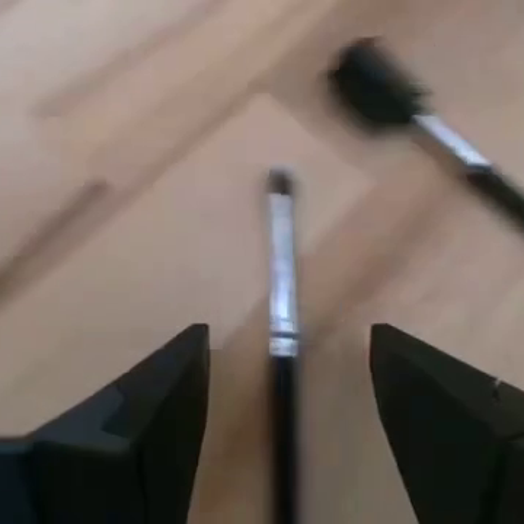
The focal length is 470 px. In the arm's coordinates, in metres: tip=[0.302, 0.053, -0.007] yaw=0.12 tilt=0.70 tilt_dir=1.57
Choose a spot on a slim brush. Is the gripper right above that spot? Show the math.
Slim brush: at (283, 312)
Spot straight below the gripper: (290, 351)
Offset right in the image ≈ -0.002 m
Offset up in the image ≈ 0.010 m
Image right, in the arm's axes = (cos(yaw), sin(yaw)) = (cos(0.12), sin(0.12)) = (0.993, 0.120)
Image up, in the arm's axes = (-sin(yaw), cos(yaw)) = (-0.120, 0.993)
Move = offset right · image right + offset up · image up = -0.002 · (0.993, 0.120) + 0.010 · (-0.120, 0.993) = (-0.003, 0.010) m
New position = tip + move = (0.302, 0.053) + (-0.003, 0.010) = (0.299, 0.063) m
Distance to move = √((-0.003)² + 0.010²) = 0.010 m
Lined up (within 0.02 m)? 0.010 < 0.02, so yes
